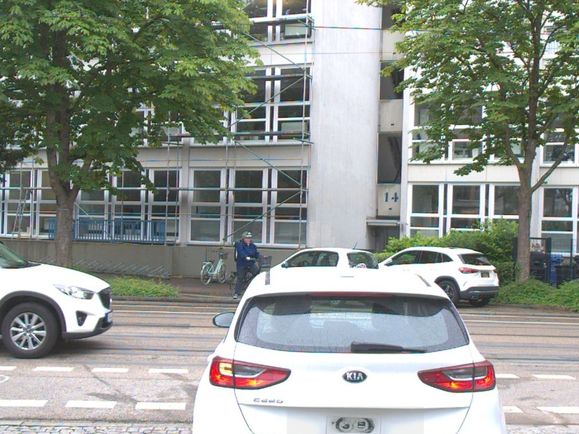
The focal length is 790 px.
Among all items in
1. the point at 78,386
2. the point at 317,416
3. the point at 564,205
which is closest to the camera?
the point at 317,416

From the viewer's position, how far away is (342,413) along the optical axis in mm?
3963

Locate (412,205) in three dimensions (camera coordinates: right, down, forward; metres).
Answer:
(5.51, -0.47, 35.61)

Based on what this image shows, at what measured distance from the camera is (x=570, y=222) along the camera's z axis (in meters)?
39.3

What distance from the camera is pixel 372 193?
1431 inches

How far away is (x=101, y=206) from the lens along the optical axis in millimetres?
35539

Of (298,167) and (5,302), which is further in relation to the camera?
(298,167)

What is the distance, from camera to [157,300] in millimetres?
19894

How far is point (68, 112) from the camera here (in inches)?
900

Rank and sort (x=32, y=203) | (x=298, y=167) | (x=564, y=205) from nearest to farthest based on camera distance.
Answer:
1. (x=298, y=167)
2. (x=32, y=203)
3. (x=564, y=205)

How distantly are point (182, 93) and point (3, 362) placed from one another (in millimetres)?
11621

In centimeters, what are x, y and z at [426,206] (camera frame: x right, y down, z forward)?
(663, -49, 3849)

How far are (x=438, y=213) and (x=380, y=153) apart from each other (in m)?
5.77

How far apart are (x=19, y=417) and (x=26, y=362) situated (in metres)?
2.67

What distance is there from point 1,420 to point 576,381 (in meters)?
6.68

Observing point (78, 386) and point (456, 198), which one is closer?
point (78, 386)

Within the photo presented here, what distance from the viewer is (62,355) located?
10662 mm

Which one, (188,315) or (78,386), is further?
(188,315)

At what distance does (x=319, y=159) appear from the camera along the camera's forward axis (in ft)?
98.1

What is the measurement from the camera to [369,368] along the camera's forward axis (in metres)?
4.02

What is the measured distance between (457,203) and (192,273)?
614 inches

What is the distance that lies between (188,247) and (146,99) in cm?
605

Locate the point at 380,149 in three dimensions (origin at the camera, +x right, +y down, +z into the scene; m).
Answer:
(4.50, -3.22, 39.41)
